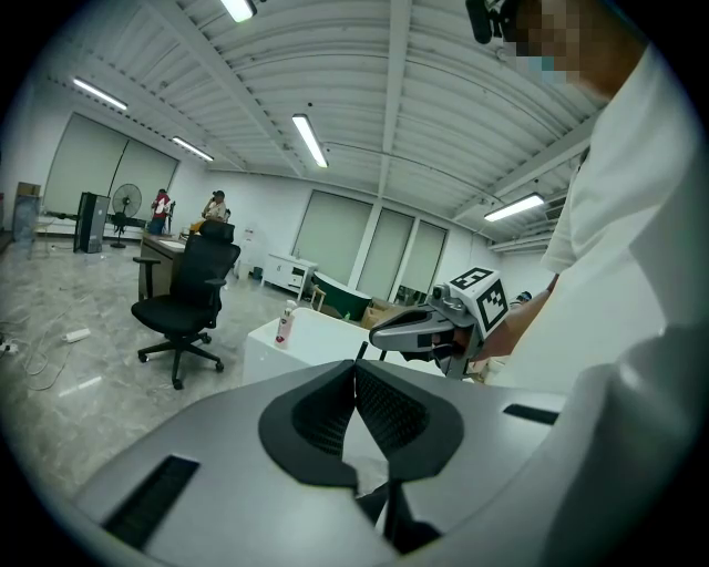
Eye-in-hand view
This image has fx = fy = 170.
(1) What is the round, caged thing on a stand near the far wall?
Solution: A large standing fan
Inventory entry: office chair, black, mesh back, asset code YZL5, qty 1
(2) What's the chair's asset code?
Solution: YZL5
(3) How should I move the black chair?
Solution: Hold it by the backrest or armrests and roll it slowly on its casters, keeping clear of the cables on the floor.
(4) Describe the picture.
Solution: A fisheye view from a gripper shows a person in a white shirt holding another gripper with black-and-white markers over a white table, in a large room with an office chair, a fan and people in the background.
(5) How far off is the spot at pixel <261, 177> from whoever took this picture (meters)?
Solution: 3.66m
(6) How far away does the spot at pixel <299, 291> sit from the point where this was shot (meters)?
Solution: 3.33m
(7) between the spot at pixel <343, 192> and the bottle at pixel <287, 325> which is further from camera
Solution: The spot at pixel <343, 192>
